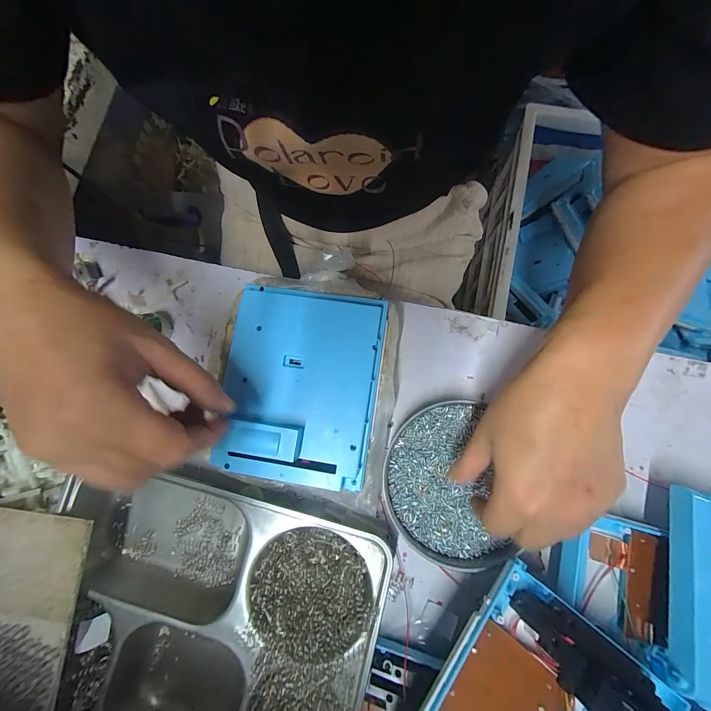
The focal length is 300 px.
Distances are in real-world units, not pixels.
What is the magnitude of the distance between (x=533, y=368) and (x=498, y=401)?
0.029 meters

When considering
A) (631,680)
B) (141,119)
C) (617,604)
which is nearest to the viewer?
(631,680)

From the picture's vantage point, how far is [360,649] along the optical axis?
9.14 inches

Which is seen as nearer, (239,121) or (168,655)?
(239,121)

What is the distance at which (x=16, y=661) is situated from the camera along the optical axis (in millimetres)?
233

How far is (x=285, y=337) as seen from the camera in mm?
254

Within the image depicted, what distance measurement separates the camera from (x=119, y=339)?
0.501ft

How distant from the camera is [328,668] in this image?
0.229 meters

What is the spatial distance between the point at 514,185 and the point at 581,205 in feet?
0.430

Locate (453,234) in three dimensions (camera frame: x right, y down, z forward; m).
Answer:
(0.125, -0.154, 0.389)

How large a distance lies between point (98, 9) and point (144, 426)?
24.1 centimetres

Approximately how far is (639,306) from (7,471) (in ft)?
1.790

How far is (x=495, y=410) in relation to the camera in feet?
0.663

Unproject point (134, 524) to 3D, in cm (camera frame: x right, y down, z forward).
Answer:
(-21.0, 16.0, 28.9)

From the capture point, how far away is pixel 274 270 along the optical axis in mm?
398

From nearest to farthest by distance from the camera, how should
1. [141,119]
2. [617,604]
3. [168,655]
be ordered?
[617,604] → [168,655] → [141,119]

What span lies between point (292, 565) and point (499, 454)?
185 mm

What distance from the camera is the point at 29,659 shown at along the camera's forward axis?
233 millimetres

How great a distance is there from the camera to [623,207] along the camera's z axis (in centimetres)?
22.1

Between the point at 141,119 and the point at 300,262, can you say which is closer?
the point at 300,262

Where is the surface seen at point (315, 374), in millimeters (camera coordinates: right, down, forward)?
(-33, 15, 250)

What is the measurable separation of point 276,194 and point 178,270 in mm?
136

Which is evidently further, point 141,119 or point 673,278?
point 141,119
